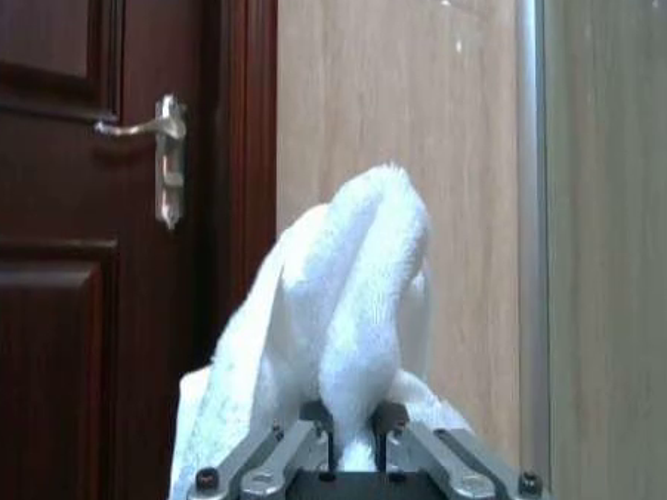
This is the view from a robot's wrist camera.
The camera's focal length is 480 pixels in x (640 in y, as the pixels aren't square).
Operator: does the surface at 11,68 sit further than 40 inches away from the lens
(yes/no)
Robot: No.
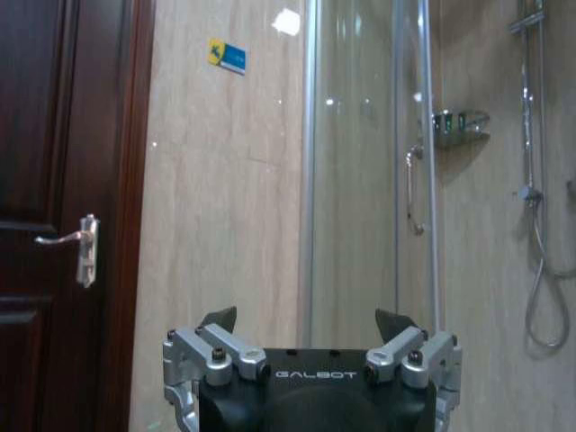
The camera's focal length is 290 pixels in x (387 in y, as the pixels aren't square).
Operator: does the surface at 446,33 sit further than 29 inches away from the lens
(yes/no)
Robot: Yes.
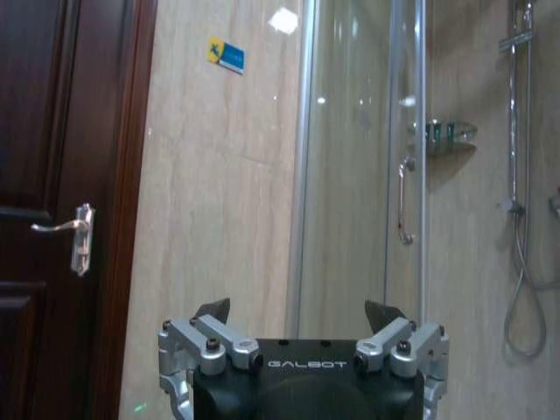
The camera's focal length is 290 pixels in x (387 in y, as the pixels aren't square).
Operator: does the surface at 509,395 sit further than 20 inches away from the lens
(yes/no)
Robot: Yes.
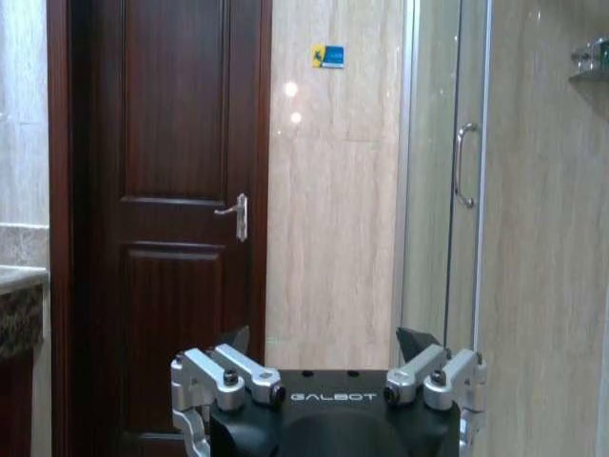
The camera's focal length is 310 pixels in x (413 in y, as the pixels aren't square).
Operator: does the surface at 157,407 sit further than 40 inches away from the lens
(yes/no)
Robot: Yes.
